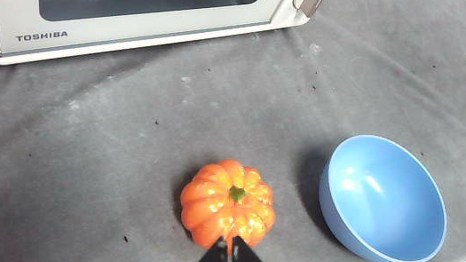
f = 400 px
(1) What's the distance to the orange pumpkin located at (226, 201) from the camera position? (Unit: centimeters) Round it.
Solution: ~34cm
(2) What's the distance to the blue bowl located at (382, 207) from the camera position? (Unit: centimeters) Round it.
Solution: ~45cm
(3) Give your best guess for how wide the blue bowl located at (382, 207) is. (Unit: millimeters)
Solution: ~134mm
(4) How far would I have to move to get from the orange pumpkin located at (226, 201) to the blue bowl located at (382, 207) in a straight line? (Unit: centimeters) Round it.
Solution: ~21cm
